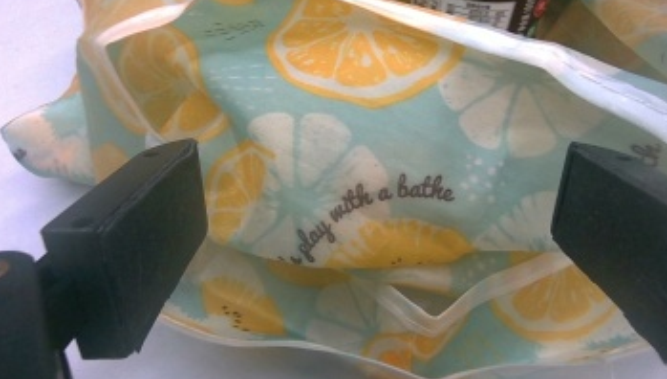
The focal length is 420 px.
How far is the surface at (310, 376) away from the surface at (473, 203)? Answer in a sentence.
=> The distance separating the surface at (310, 376) and the surface at (473, 203) is roughly 66 millimetres.
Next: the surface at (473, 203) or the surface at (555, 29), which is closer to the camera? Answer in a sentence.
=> Between the surface at (473, 203) and the surface at (555, 29), the lens is nearest to the surface at (473, 203).
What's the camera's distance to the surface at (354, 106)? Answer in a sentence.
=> The surface at (354, 106) is at a depth of 100 millimetres.
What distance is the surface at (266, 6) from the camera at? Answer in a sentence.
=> The distance from the camera to the surface at (266, 6) is 111 millimetres.
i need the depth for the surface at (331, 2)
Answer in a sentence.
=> In camera coordinates, the surface at (331, 2) has a depth of 107 millimetres.
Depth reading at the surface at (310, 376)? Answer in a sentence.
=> The estimated depth of the surface at (310, 376) from the camera is 118 millimetres.
